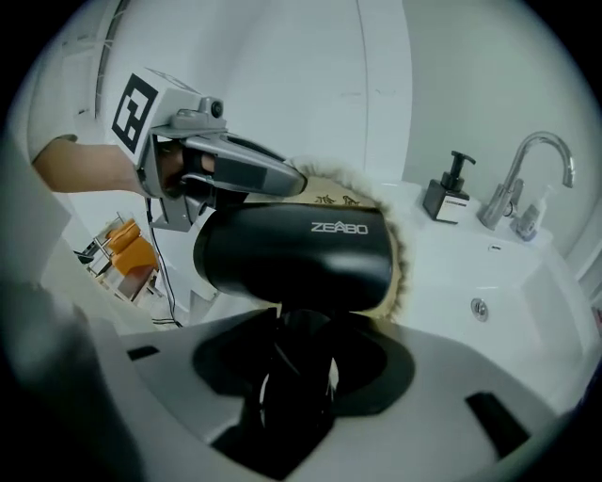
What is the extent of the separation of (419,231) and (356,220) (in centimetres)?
24.9

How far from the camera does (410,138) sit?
224mm

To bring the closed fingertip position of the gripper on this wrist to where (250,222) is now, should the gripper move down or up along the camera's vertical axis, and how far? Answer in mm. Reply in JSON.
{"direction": "up", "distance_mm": 64}

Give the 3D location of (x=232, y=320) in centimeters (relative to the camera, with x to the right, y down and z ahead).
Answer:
(-4.0, 4.5, 6.9)

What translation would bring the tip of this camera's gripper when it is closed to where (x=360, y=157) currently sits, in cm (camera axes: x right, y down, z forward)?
(14.2, -25.0, 19.1)

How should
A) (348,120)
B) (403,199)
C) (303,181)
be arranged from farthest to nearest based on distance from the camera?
(403,199), (348,120), (303,181)

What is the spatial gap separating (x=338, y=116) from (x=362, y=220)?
322mm

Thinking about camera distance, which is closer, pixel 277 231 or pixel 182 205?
pixel 277 231

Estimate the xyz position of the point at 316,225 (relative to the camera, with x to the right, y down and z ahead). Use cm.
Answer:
(0.7, -0.9, 8.0)

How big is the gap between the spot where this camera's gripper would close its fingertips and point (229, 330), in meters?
0.06

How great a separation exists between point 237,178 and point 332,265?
0.301 feet

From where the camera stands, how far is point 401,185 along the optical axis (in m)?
0.29

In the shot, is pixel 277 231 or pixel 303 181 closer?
pixel 277 231

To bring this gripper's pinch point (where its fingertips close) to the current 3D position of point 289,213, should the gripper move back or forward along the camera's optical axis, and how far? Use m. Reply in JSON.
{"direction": "back", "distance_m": 0.020}

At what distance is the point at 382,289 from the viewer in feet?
0.24

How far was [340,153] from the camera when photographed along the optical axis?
31.0cm

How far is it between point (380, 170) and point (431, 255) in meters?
0.22

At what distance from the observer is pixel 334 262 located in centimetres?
7.3

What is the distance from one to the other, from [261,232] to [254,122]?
42.4 centimetres

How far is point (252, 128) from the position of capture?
0.34 m

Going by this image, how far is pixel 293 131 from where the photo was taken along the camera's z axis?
1.021 ft

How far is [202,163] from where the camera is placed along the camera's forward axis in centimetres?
8.7

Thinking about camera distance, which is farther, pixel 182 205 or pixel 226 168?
pixel 182 205

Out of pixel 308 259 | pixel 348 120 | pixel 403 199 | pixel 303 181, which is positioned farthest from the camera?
pixel 403 199

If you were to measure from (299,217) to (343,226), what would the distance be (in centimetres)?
2.6

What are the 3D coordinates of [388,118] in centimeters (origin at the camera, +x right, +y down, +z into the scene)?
(17.7, -25.8, 21.7)

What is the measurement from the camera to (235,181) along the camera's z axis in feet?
0.32
